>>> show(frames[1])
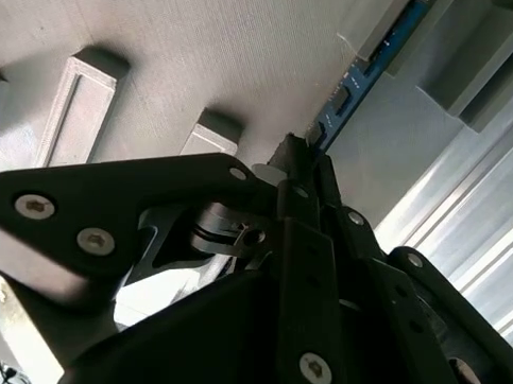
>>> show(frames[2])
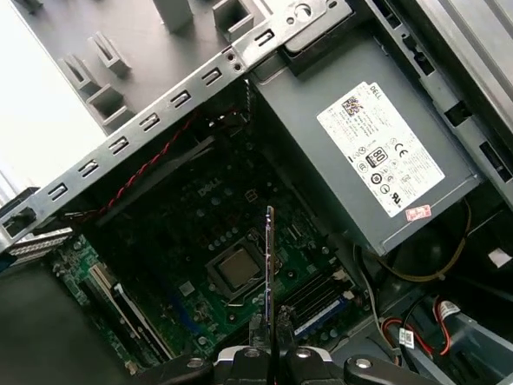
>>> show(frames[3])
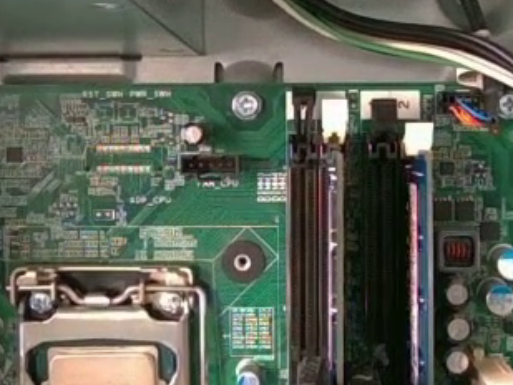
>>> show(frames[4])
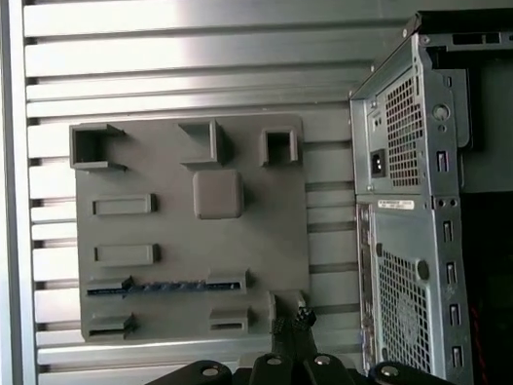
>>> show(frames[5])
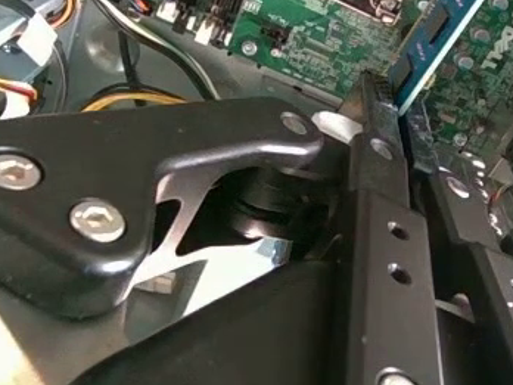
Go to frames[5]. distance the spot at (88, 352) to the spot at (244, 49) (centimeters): 25.5
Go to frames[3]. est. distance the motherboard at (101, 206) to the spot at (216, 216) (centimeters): 3.2
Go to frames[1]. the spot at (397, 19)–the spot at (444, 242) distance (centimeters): 11.5
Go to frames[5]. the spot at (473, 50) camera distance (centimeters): 29.8
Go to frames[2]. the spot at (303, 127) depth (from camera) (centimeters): 21.2
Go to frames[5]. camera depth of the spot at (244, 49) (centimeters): 31.2
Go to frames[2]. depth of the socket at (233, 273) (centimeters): 34.6
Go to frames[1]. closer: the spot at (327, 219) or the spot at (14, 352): spot at (14, 352)
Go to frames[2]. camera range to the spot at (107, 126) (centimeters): 32.6
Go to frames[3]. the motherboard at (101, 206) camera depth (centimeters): 18.6
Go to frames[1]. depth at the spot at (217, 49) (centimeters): 15.0
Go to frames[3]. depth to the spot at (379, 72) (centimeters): 18.5
